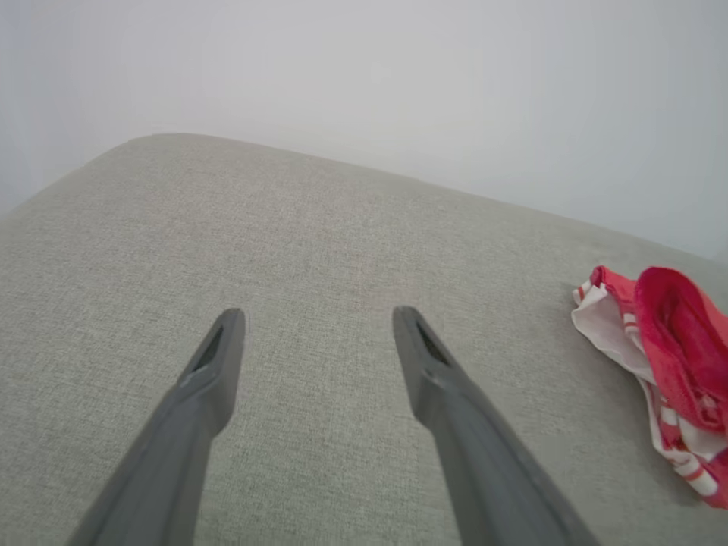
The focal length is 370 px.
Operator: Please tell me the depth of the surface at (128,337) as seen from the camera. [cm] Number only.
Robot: 20.8
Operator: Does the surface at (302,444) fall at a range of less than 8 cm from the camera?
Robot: no
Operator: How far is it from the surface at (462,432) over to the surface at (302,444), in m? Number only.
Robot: 0.149
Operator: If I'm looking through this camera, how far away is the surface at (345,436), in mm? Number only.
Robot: 203
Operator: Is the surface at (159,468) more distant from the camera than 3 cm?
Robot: yes
